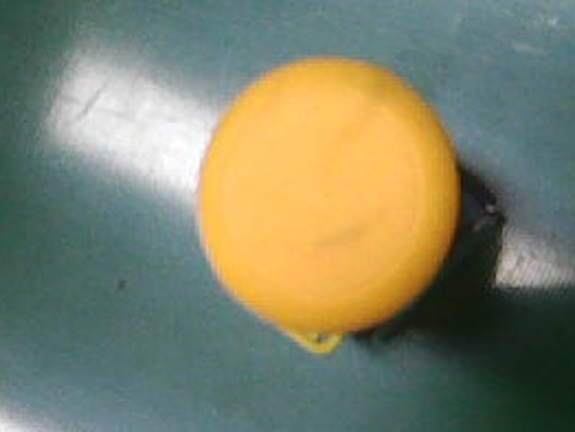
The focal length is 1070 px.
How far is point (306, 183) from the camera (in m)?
0.142
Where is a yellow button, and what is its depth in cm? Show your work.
Position in the image: (330, 174)
Opposite edges: (232, 293), (424, 101)
Size in pixels = √((424 - 232)² + (293 - 101)²) = 272 px
Real size ≈ 3.7 cm
Depth = focal length · real size / size in pixels = 1070 · 3.7 / 272 = 14.6 cm
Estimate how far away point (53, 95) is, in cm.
23.5
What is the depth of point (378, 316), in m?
0.146
